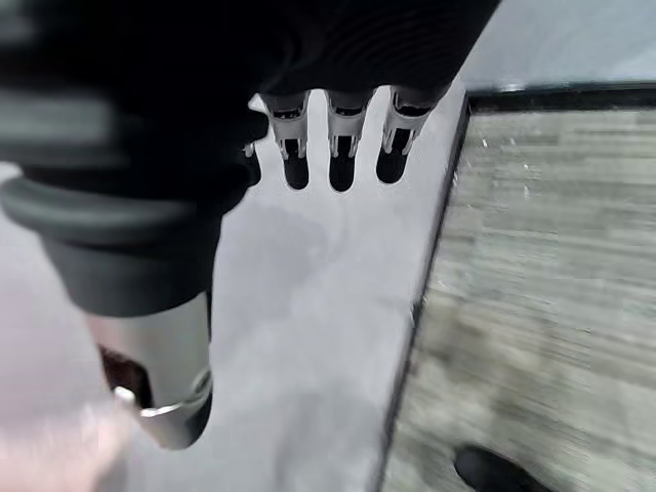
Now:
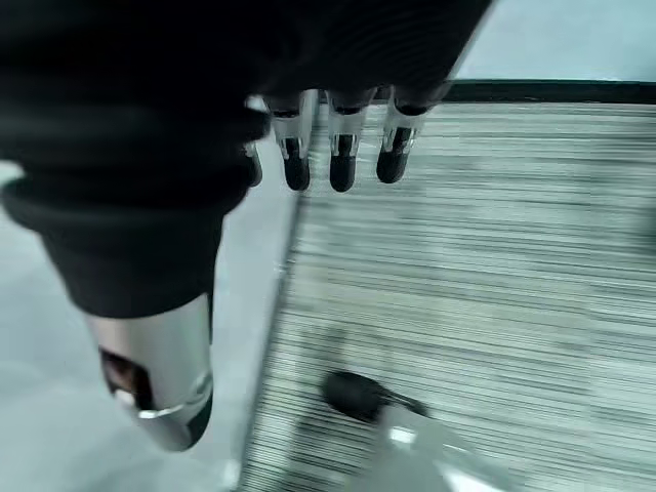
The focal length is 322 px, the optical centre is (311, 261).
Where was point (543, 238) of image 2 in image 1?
out of view
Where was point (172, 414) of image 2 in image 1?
on the gripper
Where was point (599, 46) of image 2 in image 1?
out of view
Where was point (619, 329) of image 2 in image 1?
out of view
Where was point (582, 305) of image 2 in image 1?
out of view
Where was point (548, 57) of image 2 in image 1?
out of view
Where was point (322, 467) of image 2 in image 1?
out of view
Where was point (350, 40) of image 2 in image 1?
on the gripper
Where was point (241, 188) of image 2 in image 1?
on the gripper
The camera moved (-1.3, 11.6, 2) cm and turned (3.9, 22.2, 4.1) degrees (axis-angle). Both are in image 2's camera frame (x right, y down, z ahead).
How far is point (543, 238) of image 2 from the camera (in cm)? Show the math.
Match in image 1: out of view, so can't triangulate
Estimated depth ≈ 57.1 cm
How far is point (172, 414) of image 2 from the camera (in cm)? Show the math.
Match in image 1: it moves with the camera, so can't triangulate
Estimated depth ≈ 9.5 cm
